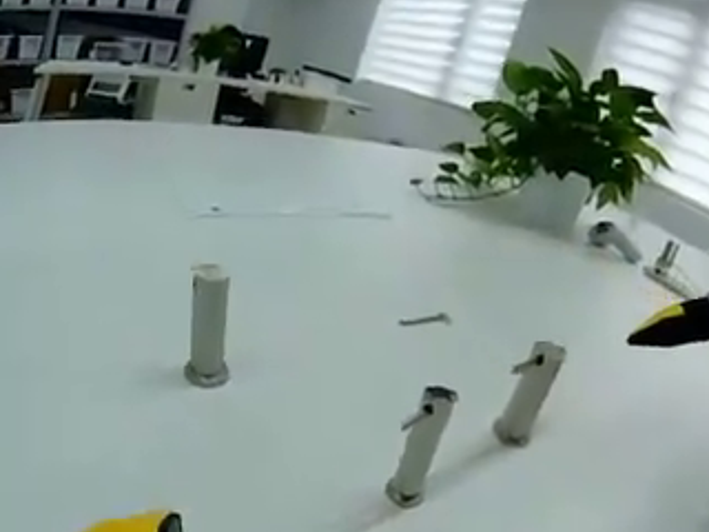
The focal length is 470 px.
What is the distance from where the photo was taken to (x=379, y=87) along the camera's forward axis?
396.7 cm

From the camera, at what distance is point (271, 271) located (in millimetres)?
403

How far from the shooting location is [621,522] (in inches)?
8.06

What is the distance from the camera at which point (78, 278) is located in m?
0.317

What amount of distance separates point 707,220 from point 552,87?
1723mm

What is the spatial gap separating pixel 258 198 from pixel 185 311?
0.292m

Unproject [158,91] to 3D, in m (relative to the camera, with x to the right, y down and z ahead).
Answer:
(-1.222, -1.061, 2.551)

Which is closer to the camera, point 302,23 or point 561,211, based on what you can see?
point 561,211

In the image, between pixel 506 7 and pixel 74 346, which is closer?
pixel 74 346

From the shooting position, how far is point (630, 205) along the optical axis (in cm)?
220.5

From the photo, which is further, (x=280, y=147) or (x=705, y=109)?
(x=705, y=109)

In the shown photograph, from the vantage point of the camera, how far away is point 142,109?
9.674 ft

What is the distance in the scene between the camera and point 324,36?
15.455 feet

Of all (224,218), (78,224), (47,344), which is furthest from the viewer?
(224,218)

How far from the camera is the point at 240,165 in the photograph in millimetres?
732

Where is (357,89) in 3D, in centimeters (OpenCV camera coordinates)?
(-1.6, -166.1, 422.9)

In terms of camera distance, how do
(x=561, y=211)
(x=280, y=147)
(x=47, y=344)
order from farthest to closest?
(x=280, y=147), (x=561, y=211), (x=47, y=344)

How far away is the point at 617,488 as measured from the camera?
231 mm

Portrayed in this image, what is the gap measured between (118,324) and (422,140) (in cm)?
349.4

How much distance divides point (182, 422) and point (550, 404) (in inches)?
9.73

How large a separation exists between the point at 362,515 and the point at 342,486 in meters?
0.019

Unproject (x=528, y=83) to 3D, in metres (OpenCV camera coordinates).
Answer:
(0.335, -0.379, 0.854)

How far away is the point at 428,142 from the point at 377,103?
0.798m
